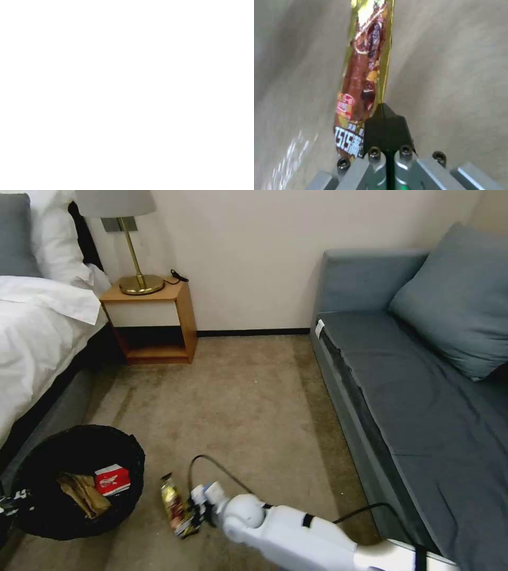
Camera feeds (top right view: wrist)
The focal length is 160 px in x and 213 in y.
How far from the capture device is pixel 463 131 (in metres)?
0.234

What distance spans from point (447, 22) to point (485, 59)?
81mm

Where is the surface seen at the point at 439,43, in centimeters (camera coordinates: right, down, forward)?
(10.1, -6.8, 28.7)

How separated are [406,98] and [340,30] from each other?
0.624 feet

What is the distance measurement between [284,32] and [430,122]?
379mm

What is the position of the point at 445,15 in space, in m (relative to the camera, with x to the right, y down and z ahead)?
(0.119, -0.110, 0.303)

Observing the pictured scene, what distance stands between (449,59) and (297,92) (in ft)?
0.959

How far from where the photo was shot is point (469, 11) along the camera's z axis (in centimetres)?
29.5

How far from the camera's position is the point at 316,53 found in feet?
1.122

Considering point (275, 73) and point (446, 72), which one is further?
point (275, 73)

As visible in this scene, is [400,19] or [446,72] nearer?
[446,72]

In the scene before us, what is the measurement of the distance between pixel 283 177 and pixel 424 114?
253 millimetres

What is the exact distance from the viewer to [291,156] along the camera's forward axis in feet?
0.904

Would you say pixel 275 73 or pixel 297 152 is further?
pixel 275 73

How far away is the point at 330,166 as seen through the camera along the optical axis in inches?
9.99

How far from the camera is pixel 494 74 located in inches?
9.87

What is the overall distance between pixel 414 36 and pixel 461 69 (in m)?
0.094

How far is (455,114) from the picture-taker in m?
0.243

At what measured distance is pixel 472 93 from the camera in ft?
0.814

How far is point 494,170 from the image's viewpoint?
0.212 meters

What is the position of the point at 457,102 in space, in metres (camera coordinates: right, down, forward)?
(0.115, 0.009, 0.248)
